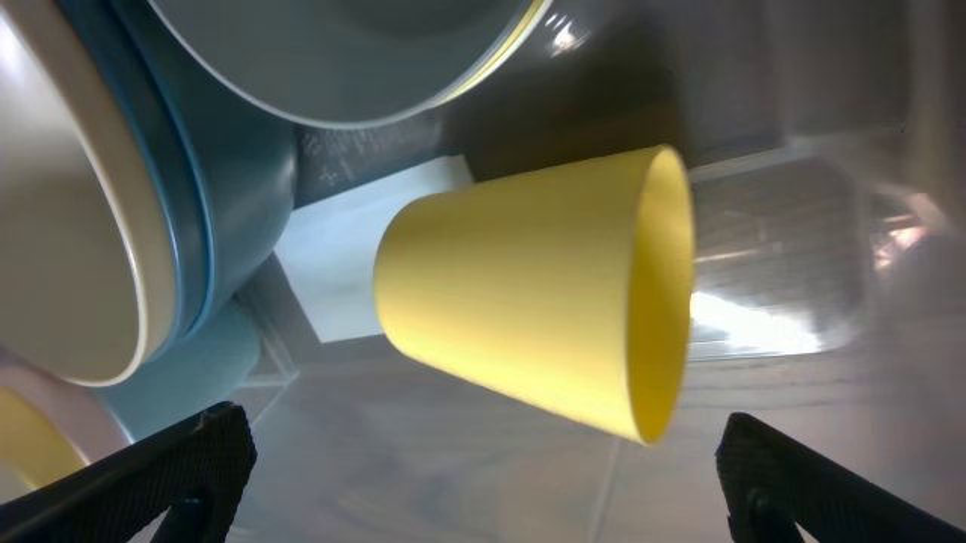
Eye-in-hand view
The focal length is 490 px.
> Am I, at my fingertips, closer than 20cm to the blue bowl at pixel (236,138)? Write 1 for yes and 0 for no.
1
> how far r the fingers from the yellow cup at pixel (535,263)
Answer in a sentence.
From the fingertips, the distance to the yellow cup at pixel (535,263) comes to 1.7in.
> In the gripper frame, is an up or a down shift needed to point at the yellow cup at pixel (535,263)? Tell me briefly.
Move up.
